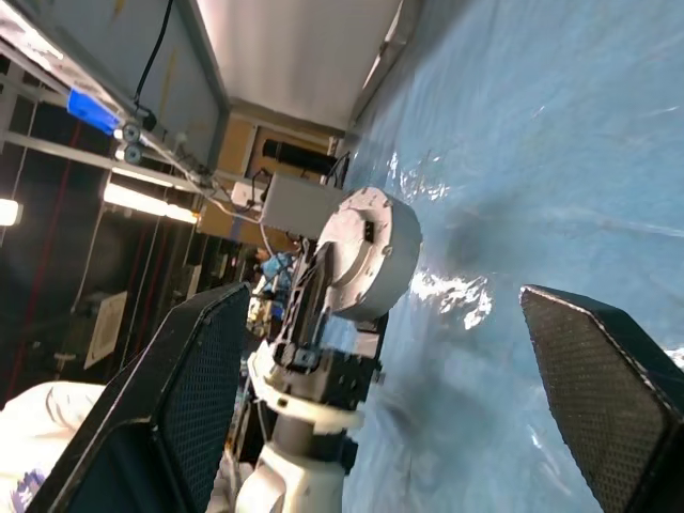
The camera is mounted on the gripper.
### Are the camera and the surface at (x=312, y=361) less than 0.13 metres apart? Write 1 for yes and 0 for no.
0

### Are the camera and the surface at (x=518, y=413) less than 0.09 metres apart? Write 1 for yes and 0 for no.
0

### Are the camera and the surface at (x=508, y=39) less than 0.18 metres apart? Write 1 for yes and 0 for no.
0

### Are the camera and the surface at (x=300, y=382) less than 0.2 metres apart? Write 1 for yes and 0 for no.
0

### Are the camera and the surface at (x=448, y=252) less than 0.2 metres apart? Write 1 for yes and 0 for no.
0

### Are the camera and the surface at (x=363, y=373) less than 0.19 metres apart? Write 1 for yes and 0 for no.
0

